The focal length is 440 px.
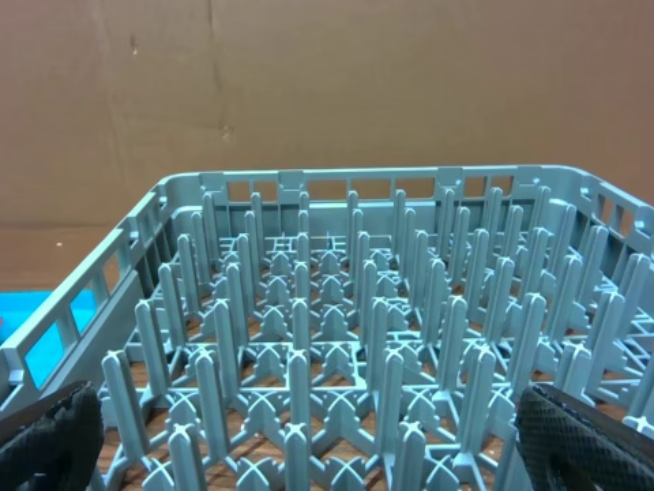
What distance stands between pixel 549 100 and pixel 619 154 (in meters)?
0.129

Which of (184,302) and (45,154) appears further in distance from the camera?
(45,154)

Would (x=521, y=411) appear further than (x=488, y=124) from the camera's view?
No

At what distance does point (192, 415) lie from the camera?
288 mm

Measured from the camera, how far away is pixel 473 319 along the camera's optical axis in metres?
0.429

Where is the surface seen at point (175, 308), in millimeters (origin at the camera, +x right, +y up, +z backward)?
(-129, -54, -371)

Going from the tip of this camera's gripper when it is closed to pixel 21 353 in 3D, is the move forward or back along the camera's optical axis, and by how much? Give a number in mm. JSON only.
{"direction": "forward", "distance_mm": 144}

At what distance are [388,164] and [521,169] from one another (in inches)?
6.51

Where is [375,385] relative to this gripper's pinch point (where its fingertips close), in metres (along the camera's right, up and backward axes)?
(0.039, -0.068, -0.231)

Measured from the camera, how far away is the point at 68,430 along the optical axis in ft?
0.266

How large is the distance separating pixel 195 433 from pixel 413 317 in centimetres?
22.3

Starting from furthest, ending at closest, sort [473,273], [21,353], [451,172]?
1. [451,172]
2. [473,273]
3. [21,353]

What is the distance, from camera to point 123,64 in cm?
54.6

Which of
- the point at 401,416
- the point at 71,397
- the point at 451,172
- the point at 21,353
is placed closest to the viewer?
the point at 71,397

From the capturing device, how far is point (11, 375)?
23.6cm

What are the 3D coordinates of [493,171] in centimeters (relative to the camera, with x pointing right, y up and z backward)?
(19.8, 8.8, -53.2)

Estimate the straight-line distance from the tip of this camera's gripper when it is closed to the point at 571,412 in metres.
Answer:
0.050

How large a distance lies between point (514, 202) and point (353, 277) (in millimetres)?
234

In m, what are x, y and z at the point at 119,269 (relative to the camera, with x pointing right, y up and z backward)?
(-0.188, -0.022, -0.391)

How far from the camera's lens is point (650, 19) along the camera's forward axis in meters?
0.534

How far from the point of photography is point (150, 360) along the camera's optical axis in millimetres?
313

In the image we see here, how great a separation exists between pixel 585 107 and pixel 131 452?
0.628 m

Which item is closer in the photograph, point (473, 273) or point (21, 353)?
point (21, 353)

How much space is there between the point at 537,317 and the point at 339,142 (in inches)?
14.45

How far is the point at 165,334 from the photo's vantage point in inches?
15.22

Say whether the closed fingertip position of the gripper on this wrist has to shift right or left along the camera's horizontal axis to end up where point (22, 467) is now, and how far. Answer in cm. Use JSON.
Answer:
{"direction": "left", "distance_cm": 4.5}

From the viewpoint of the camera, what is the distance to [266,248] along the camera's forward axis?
53.3 centimetres
